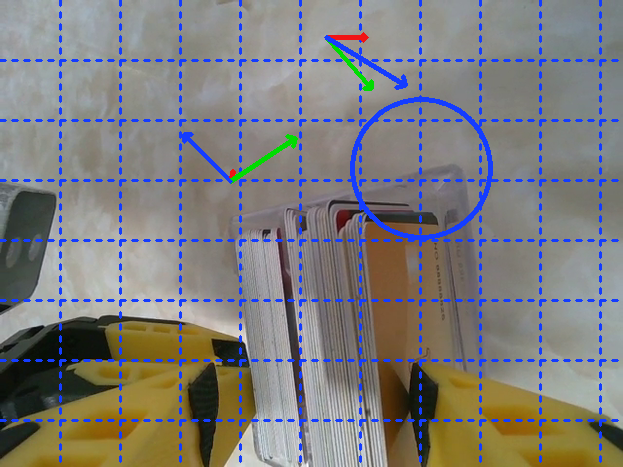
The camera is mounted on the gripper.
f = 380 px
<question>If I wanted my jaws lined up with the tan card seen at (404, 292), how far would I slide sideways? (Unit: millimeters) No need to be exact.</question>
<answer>Roughly 25 mm to the right.</answer>
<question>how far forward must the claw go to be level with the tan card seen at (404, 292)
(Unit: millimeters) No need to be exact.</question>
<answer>It's 18 mm.</answer>
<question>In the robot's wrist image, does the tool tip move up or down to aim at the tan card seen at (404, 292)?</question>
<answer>The gripper should go up.</answer>
